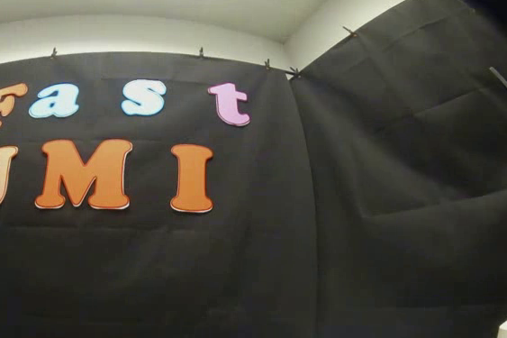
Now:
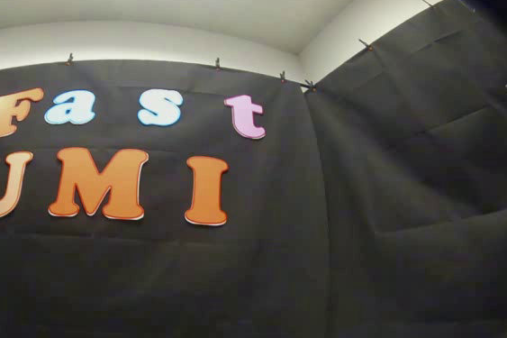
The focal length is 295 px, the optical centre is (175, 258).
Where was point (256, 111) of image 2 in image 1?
[240, 98]
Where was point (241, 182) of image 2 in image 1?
[227, 169]
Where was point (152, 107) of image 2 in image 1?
[136, 98]
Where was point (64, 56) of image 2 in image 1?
[48, 51]
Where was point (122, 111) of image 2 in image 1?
[106, 102]
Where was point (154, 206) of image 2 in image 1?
[139, 195]
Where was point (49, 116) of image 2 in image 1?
[33, 110]
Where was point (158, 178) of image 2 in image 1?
[143, 168]
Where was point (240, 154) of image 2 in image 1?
[225, 141]
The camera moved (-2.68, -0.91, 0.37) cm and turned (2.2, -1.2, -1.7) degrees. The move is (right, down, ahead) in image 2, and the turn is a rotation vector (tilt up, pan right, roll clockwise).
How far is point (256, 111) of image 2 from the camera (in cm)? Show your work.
Same point in image 1: (240, 98)
Lens distortion: too large to triangulate
Depth ≈ 121.1 cm
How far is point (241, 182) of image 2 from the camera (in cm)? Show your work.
Same point in image 1: (227, 169)
Lens distortion: too large to triangulate
Depth ≈ 118.2 cm
